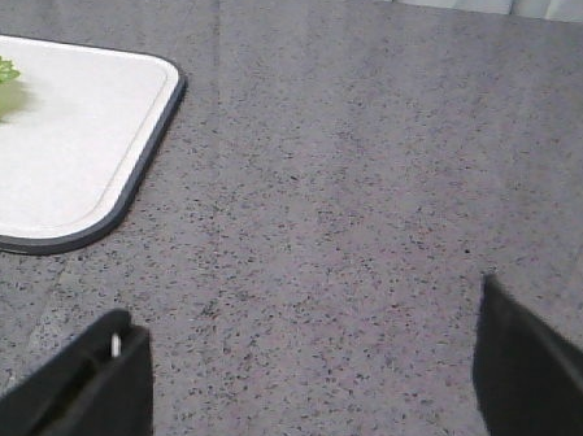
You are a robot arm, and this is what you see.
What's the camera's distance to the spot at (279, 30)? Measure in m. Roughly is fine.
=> The camera is 0.63 m from the spot at (279, 30).
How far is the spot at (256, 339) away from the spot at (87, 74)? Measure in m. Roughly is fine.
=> Somewhere around 0.29 m.
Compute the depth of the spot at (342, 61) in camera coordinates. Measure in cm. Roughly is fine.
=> 59 cm or so.
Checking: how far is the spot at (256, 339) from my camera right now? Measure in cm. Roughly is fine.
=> The depth is 34 cm.
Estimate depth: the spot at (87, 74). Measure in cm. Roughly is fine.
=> Approximately 52 cm.
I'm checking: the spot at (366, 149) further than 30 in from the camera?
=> no
